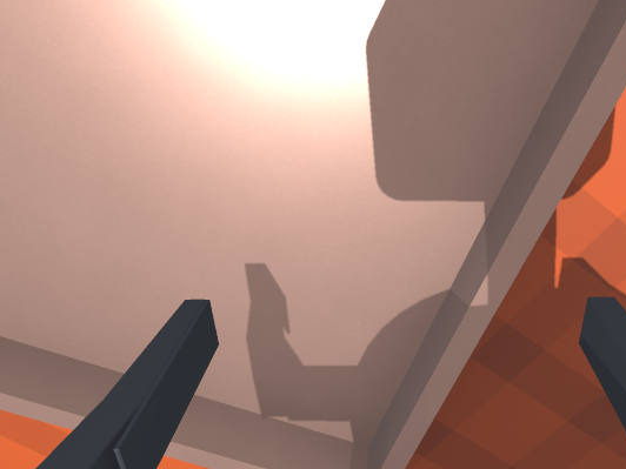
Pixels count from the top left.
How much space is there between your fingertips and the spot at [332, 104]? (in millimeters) Distance is 48 millimeters.
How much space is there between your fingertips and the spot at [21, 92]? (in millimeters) Distance is 94 millimeters.
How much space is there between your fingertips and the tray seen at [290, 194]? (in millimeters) Distance is 41 millimeters.
